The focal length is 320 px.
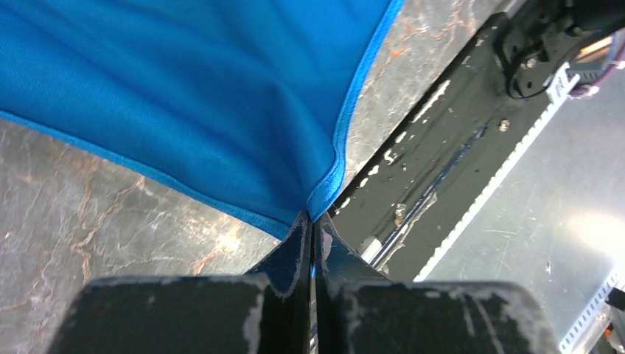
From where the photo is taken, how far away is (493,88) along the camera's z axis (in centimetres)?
27.6

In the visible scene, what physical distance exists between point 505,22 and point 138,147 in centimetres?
29.3

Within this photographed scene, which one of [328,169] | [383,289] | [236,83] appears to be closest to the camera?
[383,289]

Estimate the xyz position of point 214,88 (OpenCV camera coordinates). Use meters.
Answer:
(-0.057, -0.049, 0.175)

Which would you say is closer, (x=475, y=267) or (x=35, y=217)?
(x=35, y=217)

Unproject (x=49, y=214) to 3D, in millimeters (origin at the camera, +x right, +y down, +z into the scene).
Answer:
(-140, 19, 164)

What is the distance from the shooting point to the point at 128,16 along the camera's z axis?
154 mm

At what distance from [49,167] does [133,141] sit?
42 mm

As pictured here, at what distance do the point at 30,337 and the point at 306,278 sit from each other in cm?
19.7

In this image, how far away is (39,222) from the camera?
163 mm

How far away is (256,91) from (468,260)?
27.2cm

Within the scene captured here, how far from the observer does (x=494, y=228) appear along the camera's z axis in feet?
1.081

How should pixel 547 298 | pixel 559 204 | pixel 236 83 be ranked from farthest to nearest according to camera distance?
pixel 547 298
pixel 559 204
pixel 236 83

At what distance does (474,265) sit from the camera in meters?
0.329

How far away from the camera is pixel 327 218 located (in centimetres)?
13.1

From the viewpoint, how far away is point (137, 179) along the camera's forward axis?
178mm

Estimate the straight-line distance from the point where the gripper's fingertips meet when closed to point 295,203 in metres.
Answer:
0.034

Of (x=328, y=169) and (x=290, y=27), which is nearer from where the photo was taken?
(x=328, y=169)

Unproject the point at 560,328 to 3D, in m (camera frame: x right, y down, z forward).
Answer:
(0.356, 0.220, 0.462)

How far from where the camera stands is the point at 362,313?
31 mm

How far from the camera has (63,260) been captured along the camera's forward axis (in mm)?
172

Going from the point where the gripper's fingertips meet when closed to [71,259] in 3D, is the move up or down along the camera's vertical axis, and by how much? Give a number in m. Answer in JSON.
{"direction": "down", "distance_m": 0.027}

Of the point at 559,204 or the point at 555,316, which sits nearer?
the point at 559,204

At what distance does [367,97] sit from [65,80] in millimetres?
173

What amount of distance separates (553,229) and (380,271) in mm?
256

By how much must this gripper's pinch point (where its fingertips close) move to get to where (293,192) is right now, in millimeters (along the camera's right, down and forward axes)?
(-12, -10, 31)

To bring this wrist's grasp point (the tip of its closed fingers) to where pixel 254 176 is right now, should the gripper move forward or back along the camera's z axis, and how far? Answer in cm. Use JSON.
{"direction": "forward", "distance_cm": 3.5}
